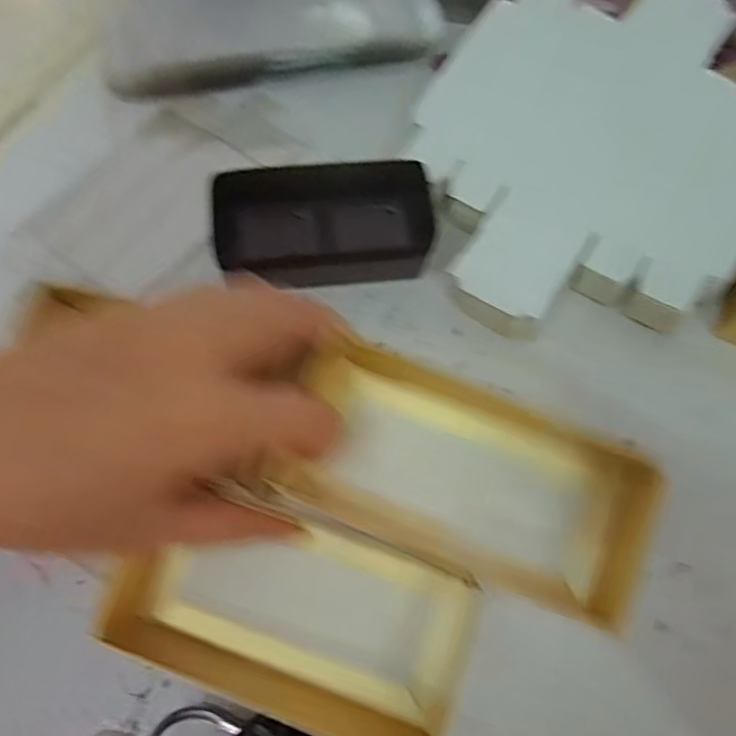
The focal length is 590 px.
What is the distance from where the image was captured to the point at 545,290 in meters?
0.312

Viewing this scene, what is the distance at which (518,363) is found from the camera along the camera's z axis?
1.046 feet

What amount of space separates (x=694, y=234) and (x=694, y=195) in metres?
0.023

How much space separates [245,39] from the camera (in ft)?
1.208

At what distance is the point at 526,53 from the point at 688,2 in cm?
11.5

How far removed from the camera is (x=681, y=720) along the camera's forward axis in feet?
0.807

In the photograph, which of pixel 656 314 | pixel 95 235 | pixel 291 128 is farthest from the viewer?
pixel 291 128

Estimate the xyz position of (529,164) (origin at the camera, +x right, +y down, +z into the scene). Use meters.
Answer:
(0.091, -0.114, 0.338)

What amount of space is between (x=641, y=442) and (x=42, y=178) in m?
0.370

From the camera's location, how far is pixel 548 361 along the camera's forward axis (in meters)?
0.321

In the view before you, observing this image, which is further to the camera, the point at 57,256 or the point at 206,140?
the point at 206,140

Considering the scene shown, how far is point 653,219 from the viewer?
0.320 m

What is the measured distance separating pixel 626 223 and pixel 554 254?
4.3 centimetres

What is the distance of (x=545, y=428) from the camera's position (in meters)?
0.215

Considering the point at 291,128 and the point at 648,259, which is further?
the point at 291,128

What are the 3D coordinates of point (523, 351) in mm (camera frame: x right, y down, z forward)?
(84, -8, 321)

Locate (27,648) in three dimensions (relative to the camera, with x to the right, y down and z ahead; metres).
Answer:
(-0.538, 0.444, 0.916)

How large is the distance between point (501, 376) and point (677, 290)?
9.9cm

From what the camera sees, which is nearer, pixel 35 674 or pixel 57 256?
pixel 57 256

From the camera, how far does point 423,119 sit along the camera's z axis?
1.136 feet

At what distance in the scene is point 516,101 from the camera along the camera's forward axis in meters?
0.347

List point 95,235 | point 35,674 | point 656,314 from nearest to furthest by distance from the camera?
point 656,314 < point 95,235 < point 35,674

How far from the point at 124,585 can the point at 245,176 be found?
0.212 meters
